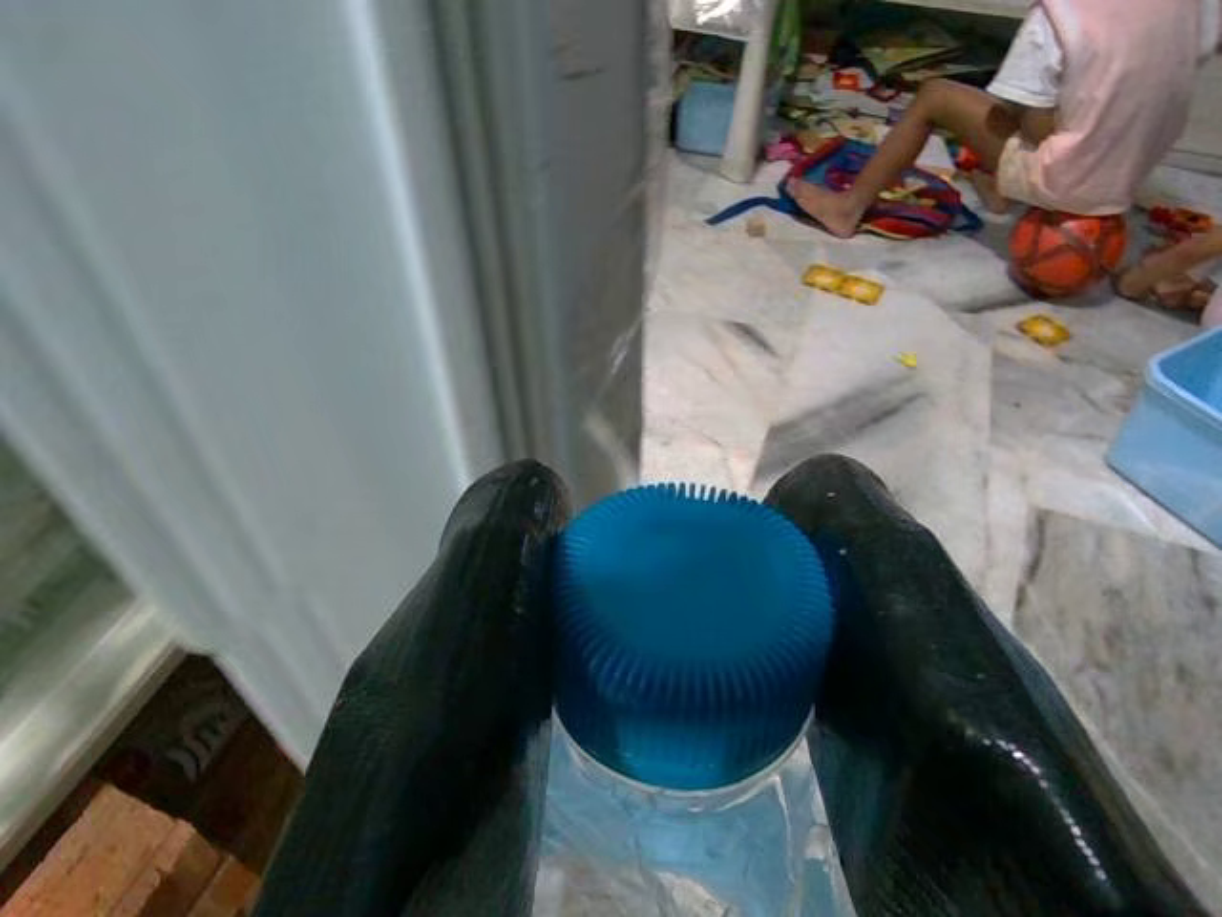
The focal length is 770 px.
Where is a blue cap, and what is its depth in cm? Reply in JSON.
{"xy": [694, 602], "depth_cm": 7.4}
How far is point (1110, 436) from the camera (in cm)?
114.6
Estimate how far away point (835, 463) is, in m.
0.091
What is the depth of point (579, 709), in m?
0.074
